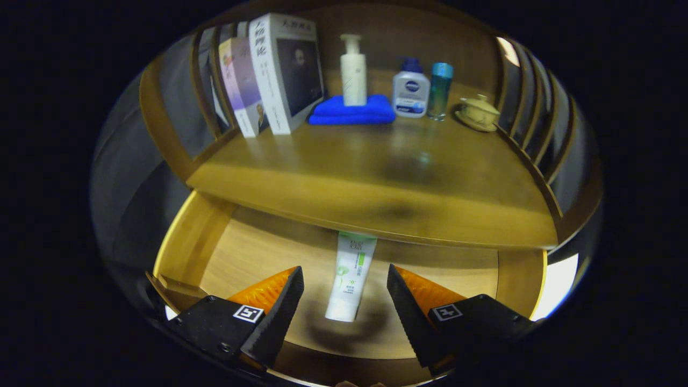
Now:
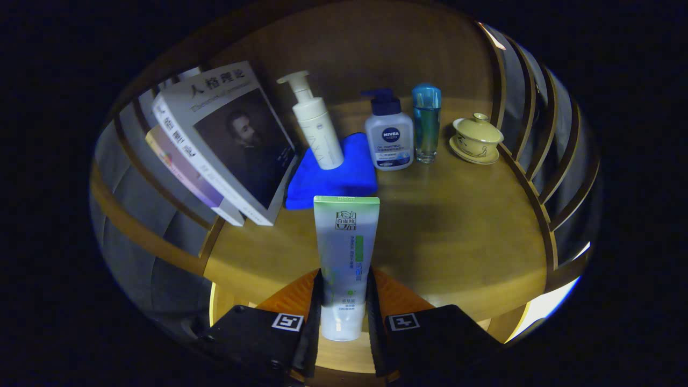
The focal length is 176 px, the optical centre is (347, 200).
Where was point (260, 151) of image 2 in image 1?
[303, 78]
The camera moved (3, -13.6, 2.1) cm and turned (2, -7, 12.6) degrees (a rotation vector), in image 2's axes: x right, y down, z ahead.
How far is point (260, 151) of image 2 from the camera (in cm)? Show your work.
Same point in image 1: (303, 78)
Lens distortion: too large to triangulate
Depth by eye ≈ 23.3 cm
